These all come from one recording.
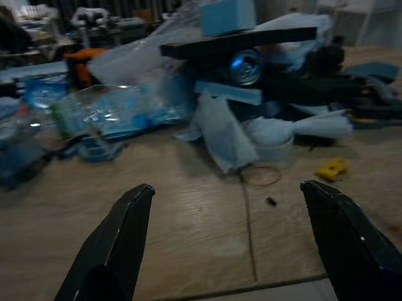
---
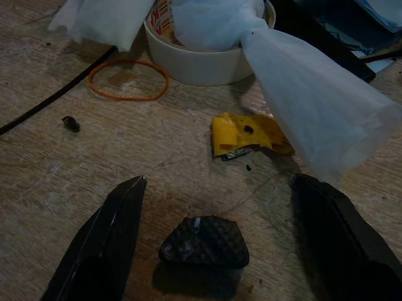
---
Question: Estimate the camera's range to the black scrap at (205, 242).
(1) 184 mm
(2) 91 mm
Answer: (2) 91 mm

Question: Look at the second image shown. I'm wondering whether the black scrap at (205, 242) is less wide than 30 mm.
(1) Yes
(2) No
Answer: (1) Yes

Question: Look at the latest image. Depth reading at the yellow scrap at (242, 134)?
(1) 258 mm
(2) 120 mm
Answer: (2) 120 mm

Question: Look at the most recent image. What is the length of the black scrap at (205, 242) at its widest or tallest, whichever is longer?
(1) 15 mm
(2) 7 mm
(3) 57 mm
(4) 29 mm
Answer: (4) 29 mm

